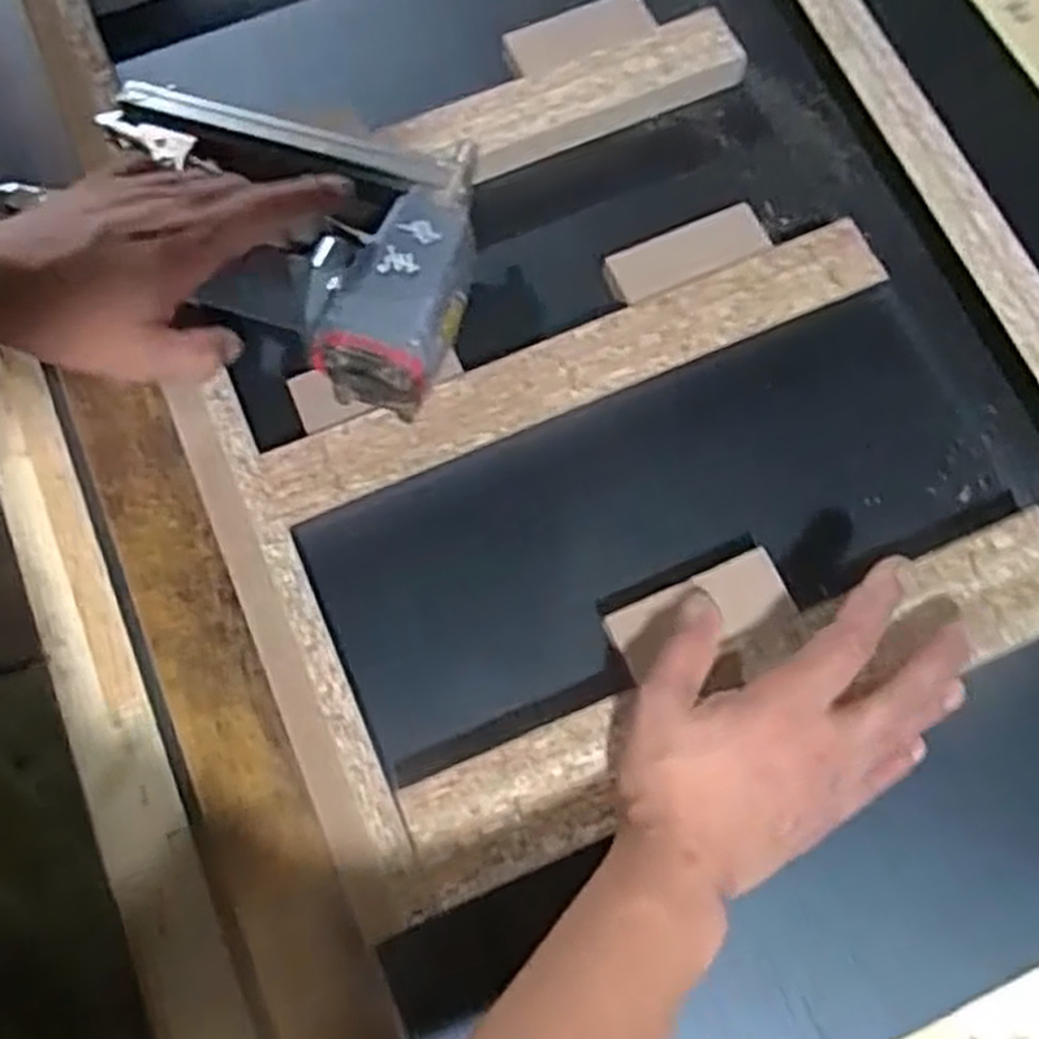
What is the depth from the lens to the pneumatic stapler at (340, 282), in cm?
43.9
